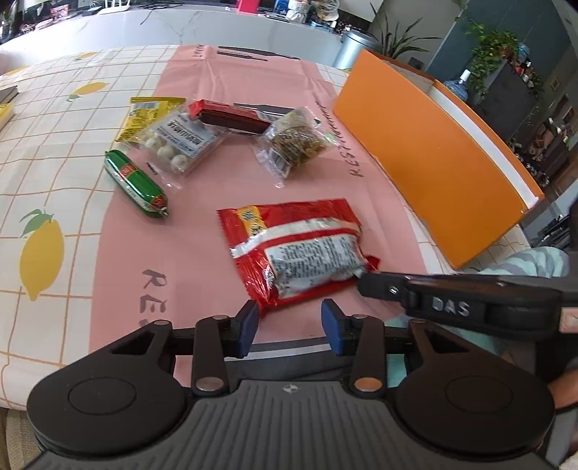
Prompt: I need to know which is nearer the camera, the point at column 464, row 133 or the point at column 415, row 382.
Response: That's the point at column 415, row 382.

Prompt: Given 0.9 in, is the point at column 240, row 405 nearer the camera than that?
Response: No.

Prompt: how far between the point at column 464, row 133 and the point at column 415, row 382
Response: 10 in or so.

